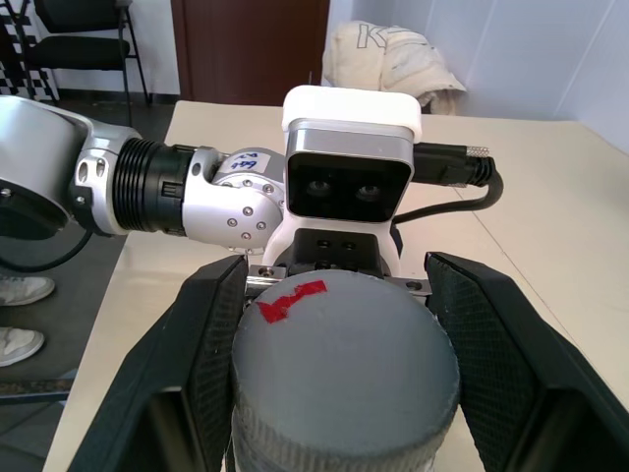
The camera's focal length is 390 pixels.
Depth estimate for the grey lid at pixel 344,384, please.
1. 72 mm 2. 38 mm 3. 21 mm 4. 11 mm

1. 72 mm

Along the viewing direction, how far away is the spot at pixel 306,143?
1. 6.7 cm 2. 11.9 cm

2. 11.9 cm

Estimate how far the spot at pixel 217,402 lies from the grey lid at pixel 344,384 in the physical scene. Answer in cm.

2.3 cm

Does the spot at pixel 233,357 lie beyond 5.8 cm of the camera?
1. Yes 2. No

1. Yes

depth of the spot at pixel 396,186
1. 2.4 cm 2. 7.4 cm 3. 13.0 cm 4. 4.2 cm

3. 13.0 cm

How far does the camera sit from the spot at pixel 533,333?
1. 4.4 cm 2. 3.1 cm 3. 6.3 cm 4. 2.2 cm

3. 6.3 cm

